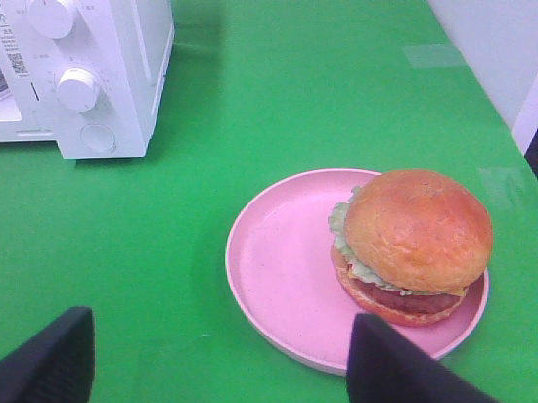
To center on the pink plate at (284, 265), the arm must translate right.
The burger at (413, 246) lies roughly 25.0 cm from the fingertips.
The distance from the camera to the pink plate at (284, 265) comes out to 43.4 cm.
